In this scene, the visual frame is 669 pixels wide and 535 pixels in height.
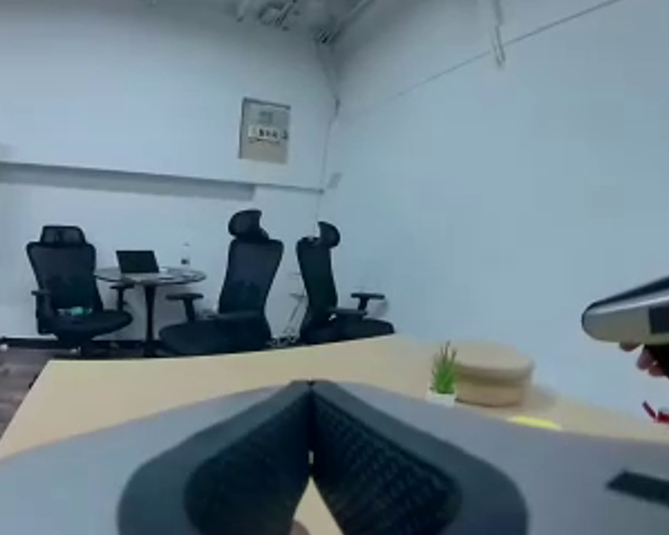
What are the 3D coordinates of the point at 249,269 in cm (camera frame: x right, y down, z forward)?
(-51.7, 2.1, 201.7)

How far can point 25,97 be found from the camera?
170.6 cm

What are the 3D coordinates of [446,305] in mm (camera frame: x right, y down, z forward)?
(665, 235, 1994)

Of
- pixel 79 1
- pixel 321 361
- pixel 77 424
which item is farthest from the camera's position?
pixel 79 1

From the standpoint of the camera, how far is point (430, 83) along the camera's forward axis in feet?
6.41

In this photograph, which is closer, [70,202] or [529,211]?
[529,211]

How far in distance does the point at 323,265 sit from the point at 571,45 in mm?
1883

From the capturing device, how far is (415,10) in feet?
6.48

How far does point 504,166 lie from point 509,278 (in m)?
0.57

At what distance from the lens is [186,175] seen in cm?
243.9

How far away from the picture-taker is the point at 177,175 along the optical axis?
2407 mm

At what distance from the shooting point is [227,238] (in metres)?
2.75

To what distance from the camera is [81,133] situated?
6.506 feet

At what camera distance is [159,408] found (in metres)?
0.55

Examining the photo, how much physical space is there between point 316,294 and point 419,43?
1.85 meters

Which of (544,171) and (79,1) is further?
(79,1)

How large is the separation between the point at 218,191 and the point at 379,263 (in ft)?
4.73

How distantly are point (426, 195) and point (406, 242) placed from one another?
355mm

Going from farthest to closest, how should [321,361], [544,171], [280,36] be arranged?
[280,36]
[544,171]
[321,361]

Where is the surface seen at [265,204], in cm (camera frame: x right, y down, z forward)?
(-60.3, -54.1, 284.3)

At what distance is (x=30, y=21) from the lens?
1566mm

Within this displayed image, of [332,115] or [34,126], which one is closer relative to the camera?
[34,126]

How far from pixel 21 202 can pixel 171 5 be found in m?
2.04
